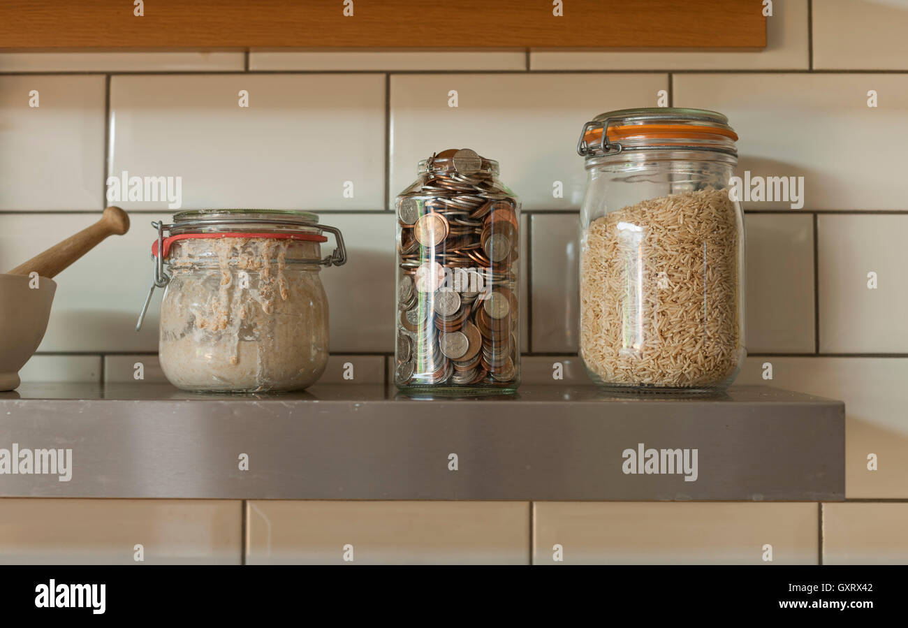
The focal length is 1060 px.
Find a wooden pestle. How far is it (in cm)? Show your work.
Location: (75, 245)
Edges: (10, 274), (128, 216)
Size in the image = sqrt((128 - 10)**2 + (274 - 216)**2) = 131 px
True size ~ 9.9 cm
Depth = focal length * true size / size in the image = 1060 * 9.9 / 131 = 80.1 cm
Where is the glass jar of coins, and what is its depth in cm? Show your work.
Location: (457, 278)
Edges: (457, 151), (457, 392)
Size in the image = 392 - 151 = 241 px
True size ~ 16.6 cm
Depth = focal length * true size / size in the image = 1060 * 16.6 / 241 = 73.0 cm
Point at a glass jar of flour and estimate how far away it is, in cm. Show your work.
Location: (242, 299)
Edges: (237, 391), (248, 209)
Size in the image = sqrt((248 - 237)**2 + (391 - 209)**2) = 182 px
True size ~ 12.6 cm
Depth = focal length * true size / size in the image = 1060 * 12.6 / 182 = 73.4 cm
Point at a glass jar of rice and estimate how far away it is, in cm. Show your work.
Location: (659, 252)
Edges: (656, 108), (665, 391)
Size in the image = sqrt((665 - 656)**2 + (391 - 108)**2) = 283 px
True size ~ 19.8 cm
Depth = focal length * true size / size in the image = 1060 * 19.8 / 283 = 74.2 cm
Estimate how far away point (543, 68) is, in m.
0.890
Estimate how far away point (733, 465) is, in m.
0.653
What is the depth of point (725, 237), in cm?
74.0
